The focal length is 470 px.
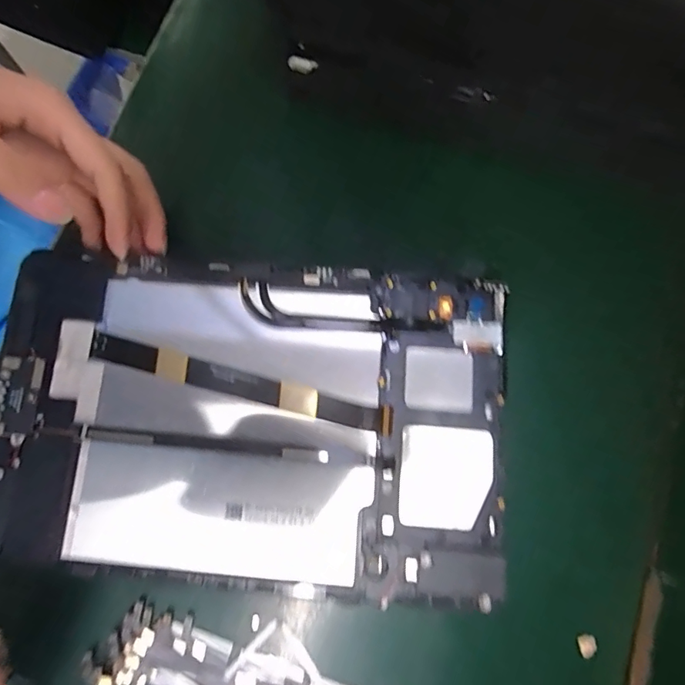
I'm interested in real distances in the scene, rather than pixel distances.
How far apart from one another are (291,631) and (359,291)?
0.545ft

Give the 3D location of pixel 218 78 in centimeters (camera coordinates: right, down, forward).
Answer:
(-6.8, -14.5, 25.8)

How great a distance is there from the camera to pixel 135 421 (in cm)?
21.7

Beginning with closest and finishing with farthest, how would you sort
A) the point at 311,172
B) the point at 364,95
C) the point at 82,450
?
the point at 82,450, the point at 364,95, the point at 311,172

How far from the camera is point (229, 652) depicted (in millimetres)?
221

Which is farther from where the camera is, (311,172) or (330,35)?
(311,172)

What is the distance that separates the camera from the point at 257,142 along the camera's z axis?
0.28 m

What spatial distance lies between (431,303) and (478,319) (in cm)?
2.3

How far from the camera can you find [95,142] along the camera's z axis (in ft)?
0.72

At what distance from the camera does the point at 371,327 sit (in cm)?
23.2

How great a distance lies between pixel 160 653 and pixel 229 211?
0.814 feet

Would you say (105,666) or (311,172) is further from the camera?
(311,172)

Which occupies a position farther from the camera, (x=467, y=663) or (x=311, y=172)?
(x=311, y=172)

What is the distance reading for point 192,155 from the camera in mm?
291

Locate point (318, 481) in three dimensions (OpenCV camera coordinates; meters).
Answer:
(-0.011, 0.063, 0.213)

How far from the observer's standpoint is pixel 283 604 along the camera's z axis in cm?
22.7

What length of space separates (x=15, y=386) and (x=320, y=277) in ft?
0.51

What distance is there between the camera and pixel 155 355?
22.7cm

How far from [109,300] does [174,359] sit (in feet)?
0.15

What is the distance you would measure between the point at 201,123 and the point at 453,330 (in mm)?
191

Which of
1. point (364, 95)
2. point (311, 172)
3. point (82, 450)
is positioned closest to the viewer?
point (82, 450)

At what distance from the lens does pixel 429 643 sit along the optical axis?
0.23 m

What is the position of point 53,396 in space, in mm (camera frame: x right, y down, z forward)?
(-137, 26, 220)
